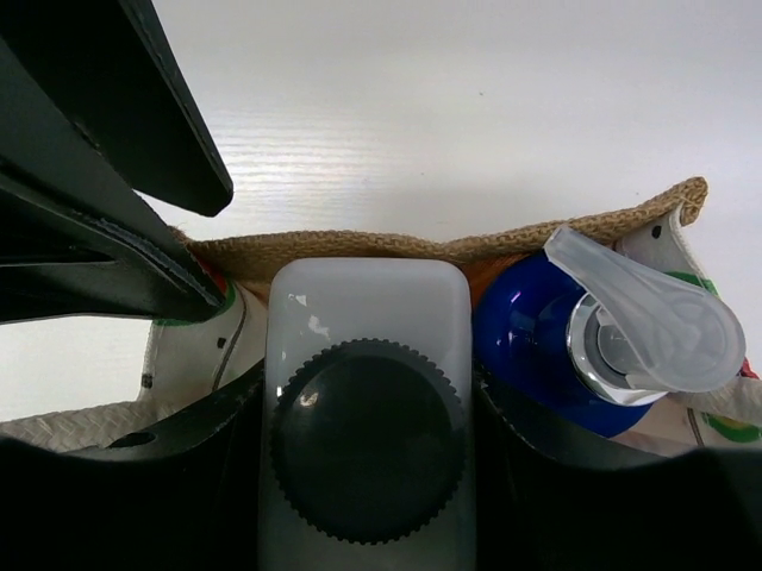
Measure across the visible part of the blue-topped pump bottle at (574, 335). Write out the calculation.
Actual size ≈ 5.4 cm
Opposite edges: (484, 294), (698, 392)
Size in the image = √((698 − 484)² + (392 − 294)²) = 235 px
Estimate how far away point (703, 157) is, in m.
0.279
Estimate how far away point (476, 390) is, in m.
0.107
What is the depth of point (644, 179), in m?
0.276
